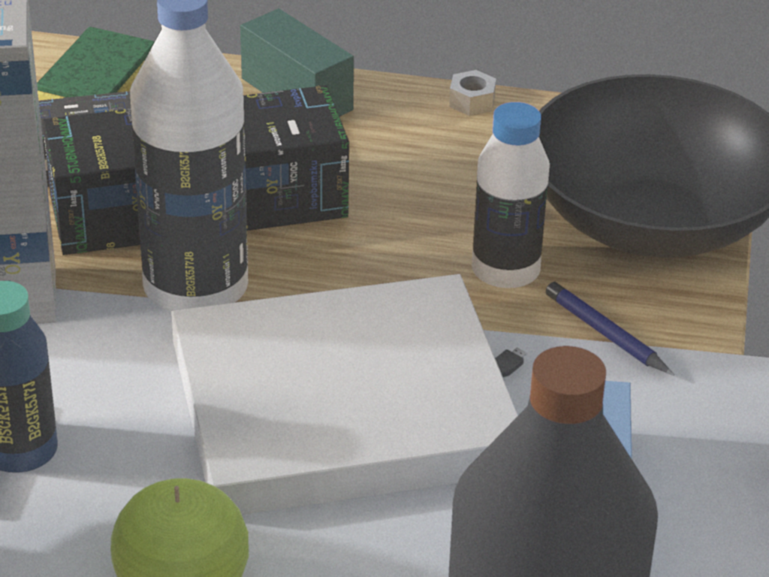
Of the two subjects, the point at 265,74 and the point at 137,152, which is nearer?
the point at 137,152

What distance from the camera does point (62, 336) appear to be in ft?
4.334

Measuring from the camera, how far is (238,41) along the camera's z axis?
316.6 centimetres

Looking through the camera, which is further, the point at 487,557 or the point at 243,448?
the point at 243,448

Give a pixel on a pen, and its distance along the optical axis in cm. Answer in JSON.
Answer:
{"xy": [606, 327], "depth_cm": 132.5}

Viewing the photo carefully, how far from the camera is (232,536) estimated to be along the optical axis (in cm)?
111.1

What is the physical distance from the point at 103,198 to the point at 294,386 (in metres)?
0.212

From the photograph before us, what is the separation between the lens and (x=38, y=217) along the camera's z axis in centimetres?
127.7

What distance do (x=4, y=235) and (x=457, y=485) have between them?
489 millimetres

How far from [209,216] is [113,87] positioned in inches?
9.45

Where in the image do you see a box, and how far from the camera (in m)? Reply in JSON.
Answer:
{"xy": [339, 391], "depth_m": 1.246}

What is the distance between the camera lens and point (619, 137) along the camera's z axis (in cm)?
147.4

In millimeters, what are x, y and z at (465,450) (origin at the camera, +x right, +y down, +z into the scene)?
(48, 95, 1209)

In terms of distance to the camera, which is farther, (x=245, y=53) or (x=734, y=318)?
(x=245, y=53)

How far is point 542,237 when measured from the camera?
1.364 metres

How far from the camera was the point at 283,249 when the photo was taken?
4.585 ft

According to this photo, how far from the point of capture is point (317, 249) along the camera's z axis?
1.398 m

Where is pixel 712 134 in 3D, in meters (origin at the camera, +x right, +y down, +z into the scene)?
(0.233, -0.109, 1.466)

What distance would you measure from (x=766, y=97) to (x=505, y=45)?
15.93 inches
